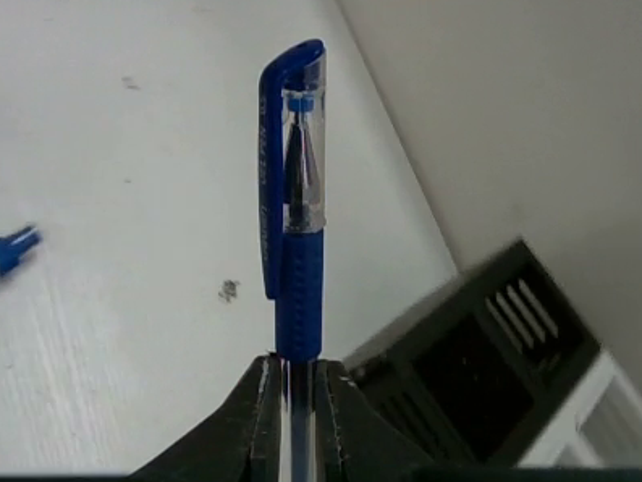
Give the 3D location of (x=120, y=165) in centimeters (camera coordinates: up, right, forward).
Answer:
(5.9, -15.8, 50.0)

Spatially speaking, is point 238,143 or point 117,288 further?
point 238,143

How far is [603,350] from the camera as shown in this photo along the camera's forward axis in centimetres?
49.9

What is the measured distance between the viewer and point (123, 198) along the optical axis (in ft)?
1.60

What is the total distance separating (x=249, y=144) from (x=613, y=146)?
30.5 centimetres

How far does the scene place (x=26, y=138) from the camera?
0.47 meters

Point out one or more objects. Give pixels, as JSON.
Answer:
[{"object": "clear barrel", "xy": [296, 224]}]

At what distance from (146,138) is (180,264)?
0.12 meters

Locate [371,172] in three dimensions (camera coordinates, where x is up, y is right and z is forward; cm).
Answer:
(6.9, 5.0, 65.4)

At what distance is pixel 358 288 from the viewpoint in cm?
57.1

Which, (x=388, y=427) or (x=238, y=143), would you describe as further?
(x=238, y=143)

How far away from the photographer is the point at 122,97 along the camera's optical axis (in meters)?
0.53

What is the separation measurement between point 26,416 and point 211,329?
14.3cm

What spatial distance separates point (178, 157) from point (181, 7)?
178 millimetres

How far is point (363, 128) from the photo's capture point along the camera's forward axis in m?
0.68

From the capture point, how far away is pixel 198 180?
53.4 cm

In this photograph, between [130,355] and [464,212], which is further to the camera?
[464,212]

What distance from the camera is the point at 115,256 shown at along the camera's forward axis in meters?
0.46
